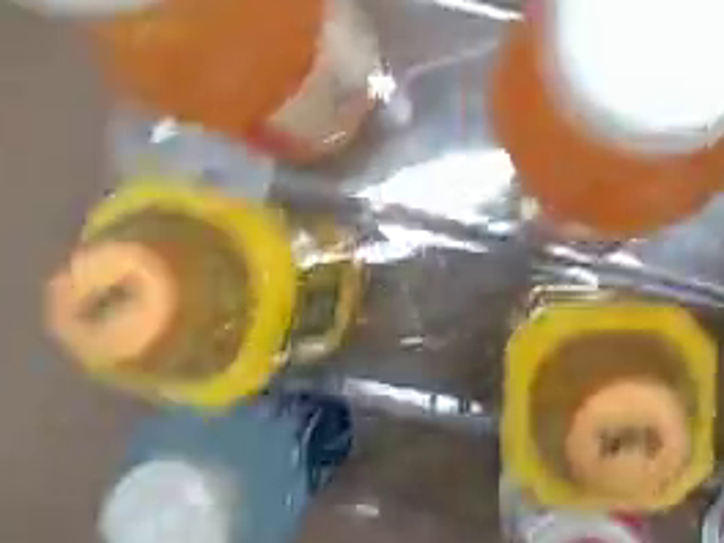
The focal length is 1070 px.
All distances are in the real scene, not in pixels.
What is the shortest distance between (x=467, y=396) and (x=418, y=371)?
25 millimetres

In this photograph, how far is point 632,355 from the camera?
276 millimetres

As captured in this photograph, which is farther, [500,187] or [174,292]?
[500,187]

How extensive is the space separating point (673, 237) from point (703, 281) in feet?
0.061

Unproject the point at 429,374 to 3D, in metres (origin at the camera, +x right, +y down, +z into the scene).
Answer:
(0.031, 0.046, 0.476)

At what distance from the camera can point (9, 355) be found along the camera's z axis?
0.592 m

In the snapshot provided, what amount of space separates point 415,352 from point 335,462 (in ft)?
0.228

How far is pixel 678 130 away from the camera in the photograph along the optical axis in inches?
6.81

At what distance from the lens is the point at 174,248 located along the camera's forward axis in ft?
0.909

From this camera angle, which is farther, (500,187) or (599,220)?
(500,187)

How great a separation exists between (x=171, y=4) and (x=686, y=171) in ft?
0.352

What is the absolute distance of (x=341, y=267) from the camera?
403 millimetres

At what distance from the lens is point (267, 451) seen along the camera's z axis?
1.290ft

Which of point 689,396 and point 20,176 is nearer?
point 689,396

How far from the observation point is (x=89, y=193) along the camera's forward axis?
0.586 m

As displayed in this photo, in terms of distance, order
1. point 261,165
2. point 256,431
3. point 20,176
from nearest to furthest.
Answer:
point 261,165
point 256,431
point 20,176

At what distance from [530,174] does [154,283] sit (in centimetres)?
9.2

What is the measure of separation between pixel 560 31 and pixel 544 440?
0.139 metres

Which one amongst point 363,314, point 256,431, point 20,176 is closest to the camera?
point 256,431

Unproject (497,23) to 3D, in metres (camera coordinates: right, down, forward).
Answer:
(0.046, -0.083, 0.363)

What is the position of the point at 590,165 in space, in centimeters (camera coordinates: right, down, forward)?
(4.8, -2.2, 22.1)

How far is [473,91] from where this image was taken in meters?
0.364

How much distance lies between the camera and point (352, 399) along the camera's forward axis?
48.7 cm
